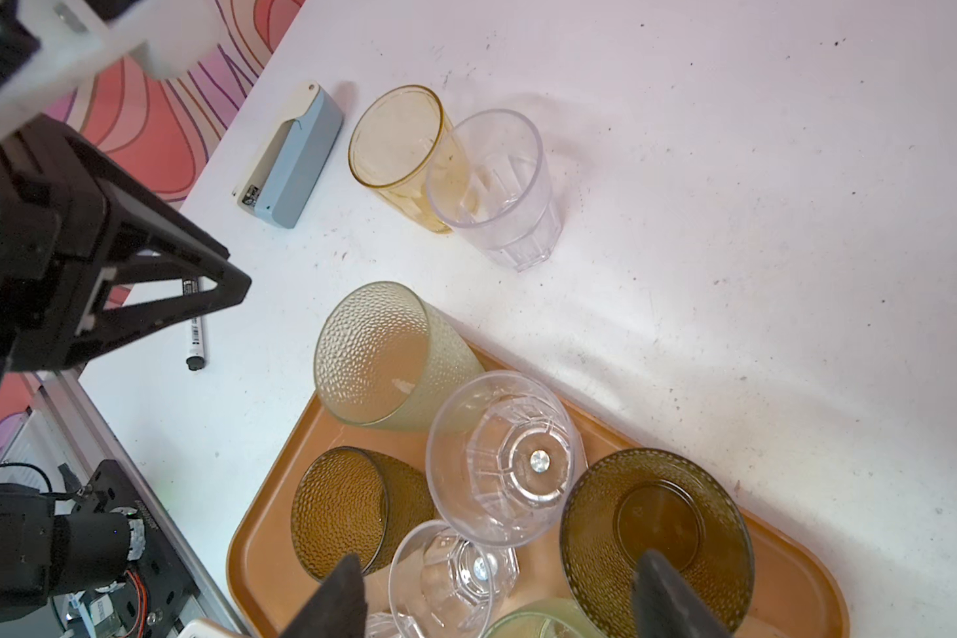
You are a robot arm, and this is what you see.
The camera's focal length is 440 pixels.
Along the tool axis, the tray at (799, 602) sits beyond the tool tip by 84 millimeters.
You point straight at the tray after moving 167 millimeters right and 141 millimeters down.
